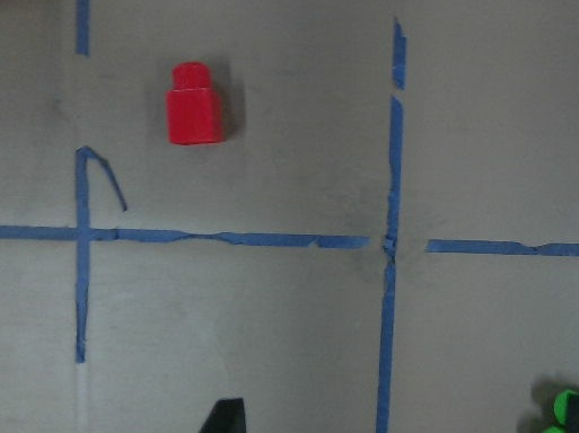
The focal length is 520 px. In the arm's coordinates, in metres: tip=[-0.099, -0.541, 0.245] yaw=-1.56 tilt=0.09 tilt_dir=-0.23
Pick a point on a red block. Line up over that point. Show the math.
Red block: at (192, 100)
Where the gripper would land: (373, 284)
Error right in the image ≈ -0.126 m
Error up in the image ≈ 0.138 m
Image right, in the arm's axes = (cos(yaw), sin(yaw)) = (cos(-1.56), sin(-1.56)) = (0.011, -1.000)
Image up, in the arm's axes = (-sin(yaw), cos(yaw)) = (1.000, 0.011)
Move = error right × image right + error up × image up = -0.126 × (0.011, -1.000) + 0.138 × (1.000, 0.011) = (0.137, 0.128) m
Target = tip + move = (-0.099, -0.541) + (0.137, 0.128) = (0.038, -0.413) m
Distance to move = √(0.137² + 0.128²) = 0.187 m
Lined up already (within 0.02 m)? 0.187 ≥ 0.02, so no
